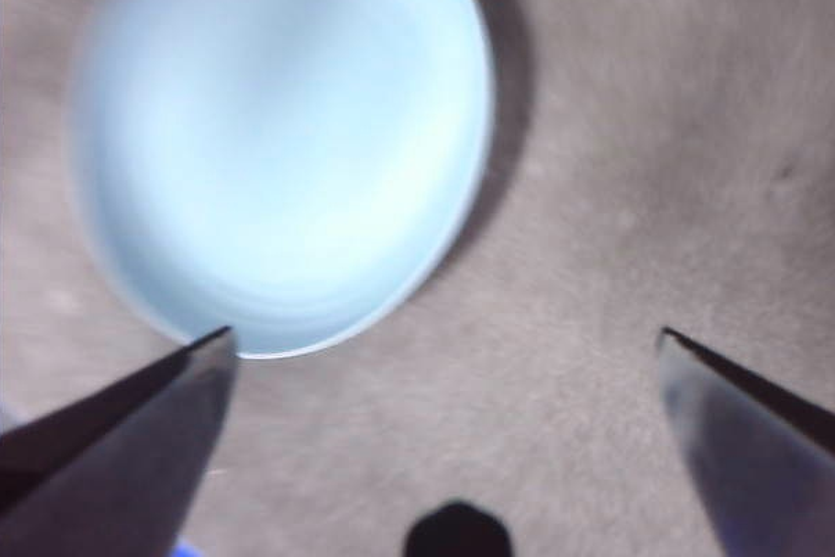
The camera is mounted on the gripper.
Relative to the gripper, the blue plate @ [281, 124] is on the left.
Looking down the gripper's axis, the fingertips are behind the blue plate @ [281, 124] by 0.169 metres.
